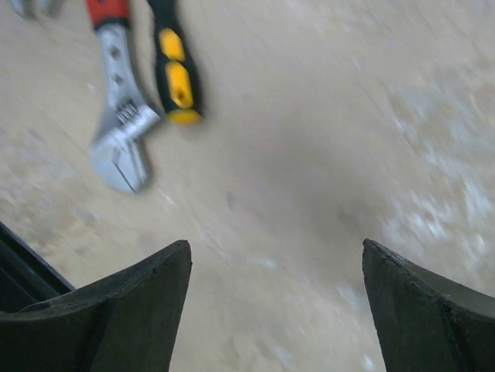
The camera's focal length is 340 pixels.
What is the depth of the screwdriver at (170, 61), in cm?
22.4
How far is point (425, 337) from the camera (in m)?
0.084
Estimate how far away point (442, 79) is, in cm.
21.8
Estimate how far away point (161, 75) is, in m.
0.226
